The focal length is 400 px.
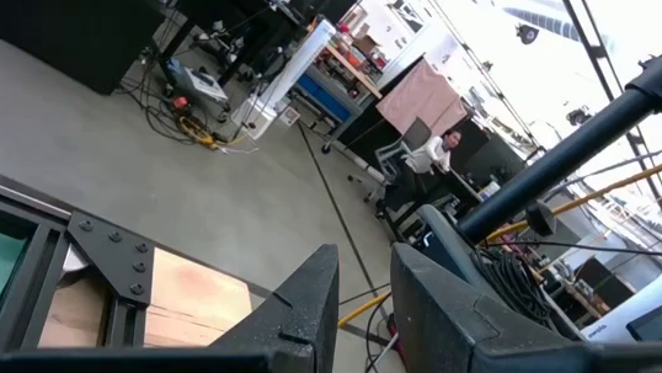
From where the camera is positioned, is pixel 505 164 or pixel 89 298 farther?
pixel 505 164

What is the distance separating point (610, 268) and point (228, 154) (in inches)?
190.43

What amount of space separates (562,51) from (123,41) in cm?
426.9

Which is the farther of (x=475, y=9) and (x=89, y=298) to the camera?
(x=475, y=9)

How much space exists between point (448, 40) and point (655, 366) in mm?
5161

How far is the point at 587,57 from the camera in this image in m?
4.036

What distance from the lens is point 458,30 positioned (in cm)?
447.7

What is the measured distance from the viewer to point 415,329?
3.46 inches

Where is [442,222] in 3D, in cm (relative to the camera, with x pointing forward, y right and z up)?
(59.4, 16.7, -5.4)

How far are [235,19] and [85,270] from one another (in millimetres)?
2857

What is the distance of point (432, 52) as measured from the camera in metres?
4.761

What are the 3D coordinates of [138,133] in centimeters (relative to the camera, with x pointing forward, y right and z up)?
(210.7, -101.6, 27.8)

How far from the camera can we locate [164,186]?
192.3 cm

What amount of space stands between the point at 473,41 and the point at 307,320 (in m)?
4.986

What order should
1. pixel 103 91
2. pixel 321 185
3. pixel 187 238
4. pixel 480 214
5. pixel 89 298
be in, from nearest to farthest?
pixel 89 298
pixel 480 214
pixel 187 238
pixel 103 91
pixel 321 185

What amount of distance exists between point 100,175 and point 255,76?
1974 mm

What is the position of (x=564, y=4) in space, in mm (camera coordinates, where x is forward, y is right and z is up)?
(3837, 2250, 1753)

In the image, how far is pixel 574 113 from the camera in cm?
443.3

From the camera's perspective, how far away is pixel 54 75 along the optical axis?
6.399 ft

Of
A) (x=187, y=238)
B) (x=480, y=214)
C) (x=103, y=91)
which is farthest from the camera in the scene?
(x=103, y=91)

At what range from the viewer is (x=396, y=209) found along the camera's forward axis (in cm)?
423.6

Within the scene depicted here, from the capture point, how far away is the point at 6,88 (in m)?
1.644

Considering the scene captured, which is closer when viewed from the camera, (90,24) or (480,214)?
(480,214)
